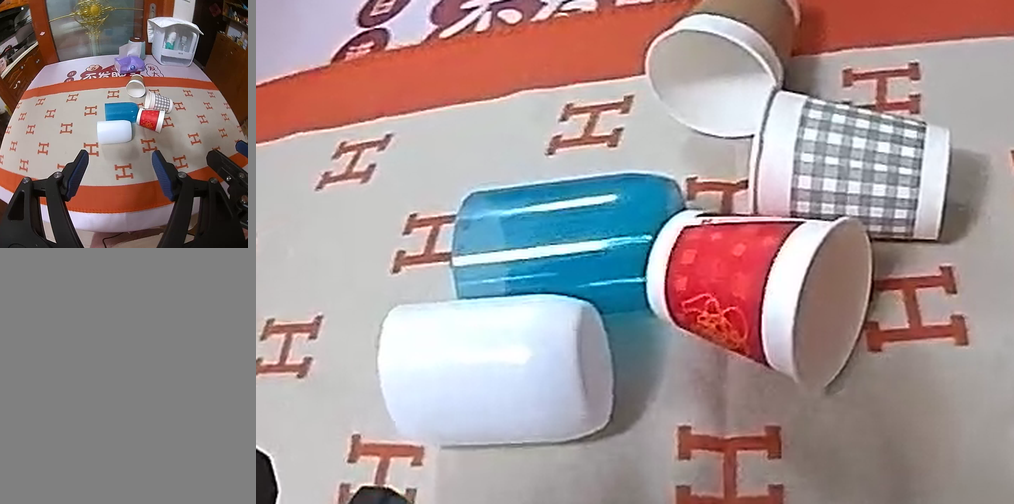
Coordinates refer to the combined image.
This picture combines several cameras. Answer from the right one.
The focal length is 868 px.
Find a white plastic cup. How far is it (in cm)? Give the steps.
Location: (495, 370)
Opposite edges: (491, 299), (501, 447)
Size in the image = sqrt((501 - 491)**2 + (447 - 299)**2) = 148 px
Physical size ~ 6.5 cm
Distance = focal length * physical size / size in the image = 868 * 6.5 / 148 = 38.1 cm
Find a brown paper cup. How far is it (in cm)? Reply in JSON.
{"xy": [721, 58], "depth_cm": 45.1}
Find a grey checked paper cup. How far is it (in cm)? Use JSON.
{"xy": [851, 165], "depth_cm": 37.8}
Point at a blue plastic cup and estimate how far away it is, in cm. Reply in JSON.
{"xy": [565, 237], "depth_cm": 38.7}
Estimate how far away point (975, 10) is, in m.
0.516
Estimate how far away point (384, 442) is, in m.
0.405
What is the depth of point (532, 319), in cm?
35.2
